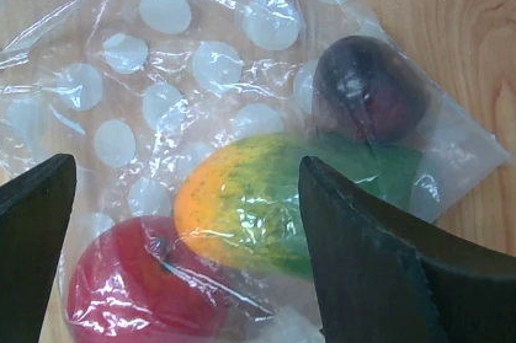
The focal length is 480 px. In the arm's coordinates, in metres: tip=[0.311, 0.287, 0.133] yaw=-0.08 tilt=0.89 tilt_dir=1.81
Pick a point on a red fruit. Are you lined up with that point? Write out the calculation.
Red fruit: pixel (148, 303)
Going straight down, the gripper lands at: (253, 143)
Error right in the picture: about -0.040 m
Error up in the picture: about -0.070 m
Picture right, in the arm's axes = (cos(yaw), sin(yaw)) = (cos(-0.08), sin(-0.08)) = (0.997, -0.080)
Picture up, in the arm's axes = (-sin(yaw), cos(yaw)) = (0.080, 0.997)
Move = error right * picture right + error up * picture up = -0.040 * (0.997, -0.080) + (-0.070) * (0.080, 0.997) = (-0.045, -0.067) m
Goal = tip + move = (0.311, 0.287) + (-0.045, -0.067) = (0.266, 0.220) m
Length of the move = sqrt((-0.045)^2 + (-0.067)^2) = 0.081 m
Lined up (within 0.02 m)? 0.081 >= 0.02, so no
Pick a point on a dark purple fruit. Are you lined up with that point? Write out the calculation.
Dark purple fruit: pixel (370, 94)
Going straight down, the gripper lands at: (253, 143)
Error right in the picture: about 0.051 m
Error up in the picture: about 0.023 m
Picture right, in the arm's axes = (cos(yaw), sin(yaw)) = (cos(-0.08), sin(-0.08)) = (0.997, -0.080)
Picture up, in the arm's axes = (-sin(yaw), cos(yaw)) = (0.080, 0.997)
Move = error right * picture right + error up * picture up = 0.051 * (0.997, -0.080) + 0.023 * (0.080, 0.997) = (0.053, 0.019) m
Goal = tip + move = (0.311, 0.287) + (0.053, 0.019) = (0.364, 0.306) m
Length of the move = sqrt(0.053^2 + 0.019^2) = 0.056 m
Lined up (within 0.02 m)? 0.056 >= 0.02, so no
